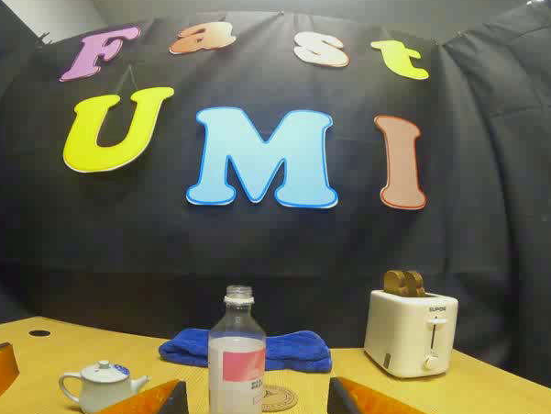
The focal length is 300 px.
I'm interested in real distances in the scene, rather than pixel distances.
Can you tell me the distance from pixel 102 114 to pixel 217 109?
34.8cm

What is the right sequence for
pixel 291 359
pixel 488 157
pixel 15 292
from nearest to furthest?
pixel 291 359 → pixel 15 292 → pixel 488 157

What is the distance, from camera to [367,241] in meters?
0.667

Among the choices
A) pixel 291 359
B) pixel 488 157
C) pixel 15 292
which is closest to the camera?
pixel 291 359

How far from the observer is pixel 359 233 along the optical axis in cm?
66.9

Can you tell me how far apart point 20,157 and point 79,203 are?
37.6 cm

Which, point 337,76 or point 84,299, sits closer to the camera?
point 84,299

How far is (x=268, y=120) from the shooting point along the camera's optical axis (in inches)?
29.21

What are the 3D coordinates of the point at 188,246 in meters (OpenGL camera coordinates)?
(-0.193, -0.095, -0.623)

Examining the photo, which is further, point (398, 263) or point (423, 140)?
point (423, 140)

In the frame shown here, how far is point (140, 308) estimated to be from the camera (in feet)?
1.947

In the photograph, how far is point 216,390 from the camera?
0.220 metres

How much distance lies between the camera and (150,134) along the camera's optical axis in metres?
0.694

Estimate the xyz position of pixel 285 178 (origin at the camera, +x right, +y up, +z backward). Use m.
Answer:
(0.024, 0.076, -0.684)

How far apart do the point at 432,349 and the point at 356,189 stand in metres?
0.444

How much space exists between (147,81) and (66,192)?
44.7 centimetres

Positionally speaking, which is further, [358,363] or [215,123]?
[215,123]

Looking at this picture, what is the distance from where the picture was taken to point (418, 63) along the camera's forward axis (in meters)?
0.873

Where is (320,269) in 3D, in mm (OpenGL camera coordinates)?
(102, -156, -639)

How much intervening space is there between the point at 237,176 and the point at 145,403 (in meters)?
0.611

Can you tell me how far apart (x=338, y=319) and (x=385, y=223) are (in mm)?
286

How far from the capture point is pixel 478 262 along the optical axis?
2.144ft

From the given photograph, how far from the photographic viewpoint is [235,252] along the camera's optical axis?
2.057ft
